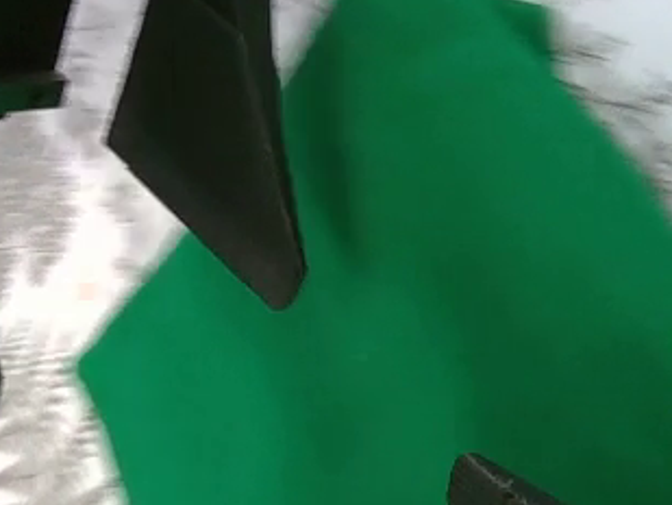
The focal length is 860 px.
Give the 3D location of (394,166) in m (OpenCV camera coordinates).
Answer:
(0.016, -0.024, 0.257)

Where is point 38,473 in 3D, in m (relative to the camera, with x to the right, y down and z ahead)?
(-0.135, 0.100, 0.367)

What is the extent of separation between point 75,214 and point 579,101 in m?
0.23

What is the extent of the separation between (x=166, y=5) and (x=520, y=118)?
97mm

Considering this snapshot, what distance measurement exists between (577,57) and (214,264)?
12.6cm

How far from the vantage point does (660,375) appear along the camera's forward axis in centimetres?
19.6

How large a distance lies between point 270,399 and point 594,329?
10.0 centimetres

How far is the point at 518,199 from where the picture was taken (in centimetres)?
23.1

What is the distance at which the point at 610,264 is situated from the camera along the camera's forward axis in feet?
0.70

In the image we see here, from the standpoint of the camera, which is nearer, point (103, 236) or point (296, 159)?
point (296, 159)

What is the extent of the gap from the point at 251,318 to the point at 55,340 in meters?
0.15

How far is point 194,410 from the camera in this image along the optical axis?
11.14 inches

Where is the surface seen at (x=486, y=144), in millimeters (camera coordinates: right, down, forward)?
(39, -28, 243)

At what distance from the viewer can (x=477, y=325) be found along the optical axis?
0.735ft

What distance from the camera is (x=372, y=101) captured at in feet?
0.88

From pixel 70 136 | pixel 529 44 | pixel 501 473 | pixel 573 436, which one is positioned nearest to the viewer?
pixel 501 473

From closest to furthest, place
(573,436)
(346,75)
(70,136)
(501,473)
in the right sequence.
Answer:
(501,473), (573,436), (346,75), (70,136)

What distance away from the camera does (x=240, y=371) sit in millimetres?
272

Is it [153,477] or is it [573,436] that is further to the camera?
[153,477]

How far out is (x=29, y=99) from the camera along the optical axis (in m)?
0.22

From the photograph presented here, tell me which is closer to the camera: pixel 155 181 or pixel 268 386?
pixel 155 181

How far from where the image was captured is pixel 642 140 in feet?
0.77

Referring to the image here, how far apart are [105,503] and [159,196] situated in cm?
16.7
